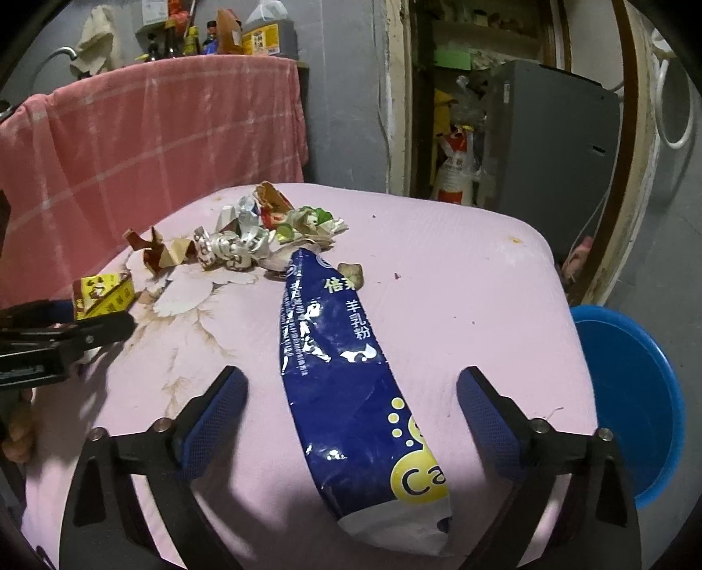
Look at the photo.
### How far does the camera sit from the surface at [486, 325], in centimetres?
13.3cm, roughly.

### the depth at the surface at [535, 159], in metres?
The depth is 0.724m.

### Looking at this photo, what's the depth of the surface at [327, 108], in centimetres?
It's 58.2cm away.

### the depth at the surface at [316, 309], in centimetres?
It's roughly 12.5cm from the lens.

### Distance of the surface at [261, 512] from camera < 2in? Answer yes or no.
No

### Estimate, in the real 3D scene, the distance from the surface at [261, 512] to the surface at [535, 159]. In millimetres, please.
Straight line: 1124mm.

